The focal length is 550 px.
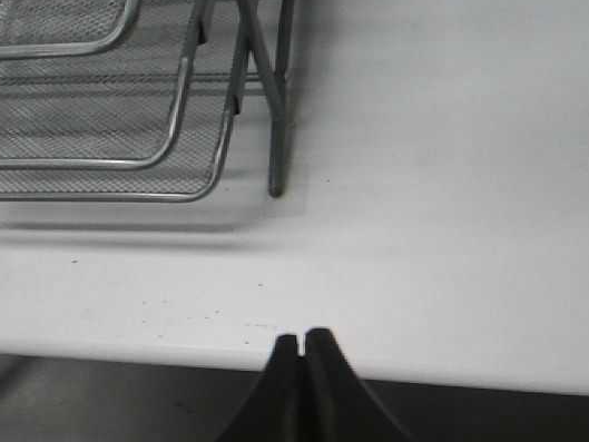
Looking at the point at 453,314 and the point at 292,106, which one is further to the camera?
the point at 292,106

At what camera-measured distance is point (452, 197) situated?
1.152ft

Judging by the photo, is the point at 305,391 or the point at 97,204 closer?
the point at 305,391

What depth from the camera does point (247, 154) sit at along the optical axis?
40.0 centimetres

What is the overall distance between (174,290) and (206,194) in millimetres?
74

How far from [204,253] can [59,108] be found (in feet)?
0.617

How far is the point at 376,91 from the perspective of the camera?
1.308 ft

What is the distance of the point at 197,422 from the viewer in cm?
105.7

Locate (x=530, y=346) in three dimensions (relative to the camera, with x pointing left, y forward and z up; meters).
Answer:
(-0.131, 0.305, -0.070)

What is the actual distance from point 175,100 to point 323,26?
0.200 meters

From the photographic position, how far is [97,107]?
0.440 m

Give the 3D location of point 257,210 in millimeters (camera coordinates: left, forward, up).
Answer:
(25, 378, 7)

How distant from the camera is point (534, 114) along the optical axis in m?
0.365

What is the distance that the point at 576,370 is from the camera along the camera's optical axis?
0.295 meters

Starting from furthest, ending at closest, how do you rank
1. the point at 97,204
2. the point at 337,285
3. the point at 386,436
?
the point at 97,204 → the point at 337,285 → the point at 386,436

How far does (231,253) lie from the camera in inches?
14.50

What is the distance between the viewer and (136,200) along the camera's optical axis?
0.348 metres

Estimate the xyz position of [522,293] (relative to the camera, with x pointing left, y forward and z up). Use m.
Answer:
(-0.132, 0.318, -0.042)

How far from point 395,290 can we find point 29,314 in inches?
9.79

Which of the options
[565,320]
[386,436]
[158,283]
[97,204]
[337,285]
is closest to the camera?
[386,436]

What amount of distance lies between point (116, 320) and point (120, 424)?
82.9cm

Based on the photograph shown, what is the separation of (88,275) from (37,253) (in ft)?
0.158
